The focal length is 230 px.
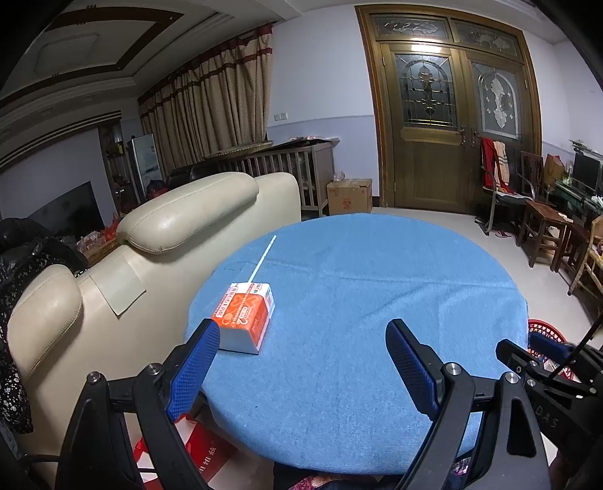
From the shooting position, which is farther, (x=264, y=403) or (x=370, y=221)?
(x=370, y=221)

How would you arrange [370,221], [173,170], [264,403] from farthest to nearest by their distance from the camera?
[173,170] > [370,221] > [264,403]

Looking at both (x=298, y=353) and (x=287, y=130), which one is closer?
(x=298, y=353)

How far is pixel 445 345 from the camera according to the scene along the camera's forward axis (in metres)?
0.337

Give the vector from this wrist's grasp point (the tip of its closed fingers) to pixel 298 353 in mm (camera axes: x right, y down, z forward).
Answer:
(-4, 135, 259)

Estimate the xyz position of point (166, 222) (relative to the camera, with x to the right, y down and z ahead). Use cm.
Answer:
(-34.5, -9.3, 51.8)

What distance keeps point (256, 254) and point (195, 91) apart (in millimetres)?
3487

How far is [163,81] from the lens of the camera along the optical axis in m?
2.599

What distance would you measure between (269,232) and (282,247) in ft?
0.711

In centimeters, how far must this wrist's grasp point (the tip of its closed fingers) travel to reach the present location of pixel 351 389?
25.9

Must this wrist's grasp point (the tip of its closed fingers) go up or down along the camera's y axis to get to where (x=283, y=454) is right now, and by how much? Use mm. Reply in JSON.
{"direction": "down", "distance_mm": 232}

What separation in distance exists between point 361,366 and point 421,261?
37.0 centimetres

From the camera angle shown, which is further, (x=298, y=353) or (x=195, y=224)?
(x=195, y=224)

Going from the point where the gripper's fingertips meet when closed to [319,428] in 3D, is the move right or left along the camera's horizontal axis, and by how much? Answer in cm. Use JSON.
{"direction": "right", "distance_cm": 2.6}

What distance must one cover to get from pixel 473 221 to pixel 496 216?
0.362m

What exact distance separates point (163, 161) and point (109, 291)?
423.5cm

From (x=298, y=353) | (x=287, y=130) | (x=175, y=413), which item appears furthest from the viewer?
(x=287, y=130)

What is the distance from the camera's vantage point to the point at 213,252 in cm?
68.8

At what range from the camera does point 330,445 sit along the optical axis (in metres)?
0.235

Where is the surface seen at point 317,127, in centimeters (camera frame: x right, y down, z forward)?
(20.9, -158.2, 249.0)

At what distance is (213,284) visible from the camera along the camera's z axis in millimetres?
615

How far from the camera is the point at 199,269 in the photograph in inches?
25.15

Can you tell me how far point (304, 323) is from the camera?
45.3 cm

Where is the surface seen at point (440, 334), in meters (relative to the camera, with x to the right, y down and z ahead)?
(0.265, 0.143, 0.363)

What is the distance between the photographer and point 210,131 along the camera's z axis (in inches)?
115.34

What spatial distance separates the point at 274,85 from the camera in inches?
92.74

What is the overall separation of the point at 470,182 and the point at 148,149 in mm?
5093
